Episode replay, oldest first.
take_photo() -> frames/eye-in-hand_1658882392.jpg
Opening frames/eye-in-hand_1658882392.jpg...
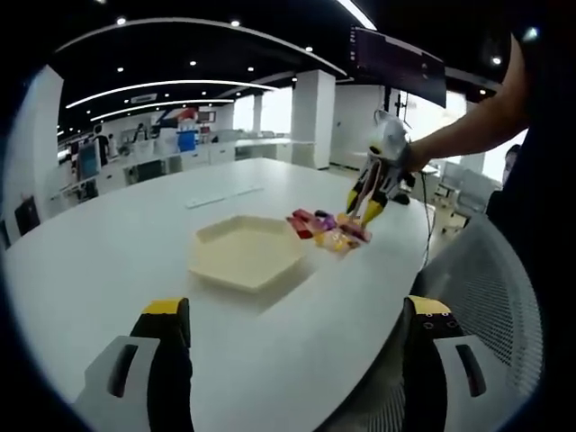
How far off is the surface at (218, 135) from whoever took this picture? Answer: 3.43 metres
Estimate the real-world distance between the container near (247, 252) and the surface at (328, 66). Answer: 4.71 metres
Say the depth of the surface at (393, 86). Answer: 0.68 metres
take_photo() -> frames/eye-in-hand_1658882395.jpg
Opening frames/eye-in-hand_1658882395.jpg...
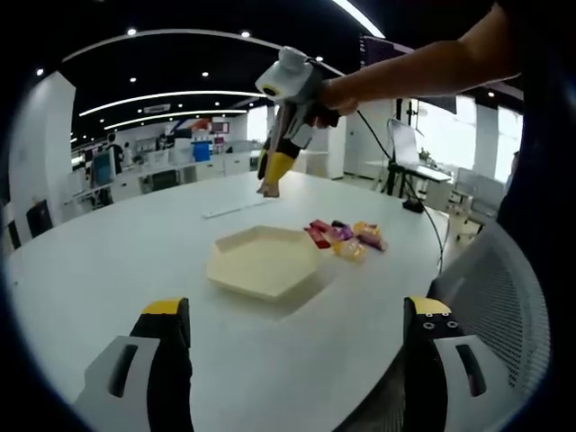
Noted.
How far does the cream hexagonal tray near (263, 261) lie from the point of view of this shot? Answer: 0.35 metres
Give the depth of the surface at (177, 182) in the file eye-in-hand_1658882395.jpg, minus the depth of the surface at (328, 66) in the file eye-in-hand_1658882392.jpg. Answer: -0.54 metres
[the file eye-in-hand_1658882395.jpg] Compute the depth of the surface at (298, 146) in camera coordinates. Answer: 0.25 metres
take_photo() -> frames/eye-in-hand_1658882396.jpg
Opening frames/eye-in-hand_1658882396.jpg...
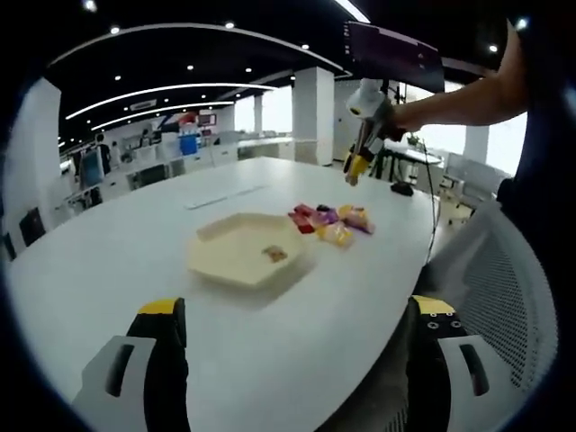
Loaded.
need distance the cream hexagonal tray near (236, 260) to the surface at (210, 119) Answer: 5.54 metres
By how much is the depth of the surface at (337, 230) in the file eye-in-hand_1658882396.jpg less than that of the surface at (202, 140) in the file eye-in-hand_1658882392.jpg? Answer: 3.49 metres
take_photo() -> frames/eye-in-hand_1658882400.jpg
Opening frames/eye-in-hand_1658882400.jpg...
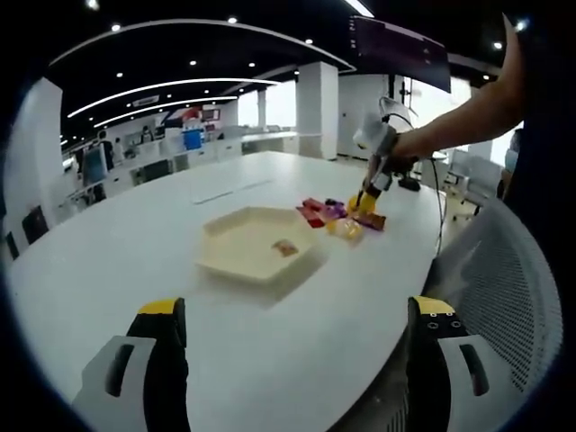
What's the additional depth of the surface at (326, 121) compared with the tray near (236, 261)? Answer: 3.79 metres
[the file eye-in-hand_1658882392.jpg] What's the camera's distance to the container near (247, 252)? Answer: 0.34 metres
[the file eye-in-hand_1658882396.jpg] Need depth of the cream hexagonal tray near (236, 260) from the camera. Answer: 0.31 metres
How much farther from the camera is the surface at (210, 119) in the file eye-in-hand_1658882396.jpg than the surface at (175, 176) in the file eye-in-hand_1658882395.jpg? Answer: 1.78 metres
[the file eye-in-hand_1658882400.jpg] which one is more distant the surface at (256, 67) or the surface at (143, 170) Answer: the surface at (256, 67)
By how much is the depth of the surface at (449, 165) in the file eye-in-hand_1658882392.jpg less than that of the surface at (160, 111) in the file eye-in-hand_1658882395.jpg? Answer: 1.37 metres
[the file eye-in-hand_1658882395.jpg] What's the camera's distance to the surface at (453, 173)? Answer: 2.92 metres
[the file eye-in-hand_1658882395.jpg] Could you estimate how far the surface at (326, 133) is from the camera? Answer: 4.18 metres
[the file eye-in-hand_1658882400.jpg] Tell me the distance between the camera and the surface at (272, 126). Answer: 4.51 metres
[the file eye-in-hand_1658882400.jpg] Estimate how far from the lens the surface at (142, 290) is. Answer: 0.22 metres
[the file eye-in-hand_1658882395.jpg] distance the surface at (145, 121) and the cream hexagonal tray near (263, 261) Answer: 7.42 metres
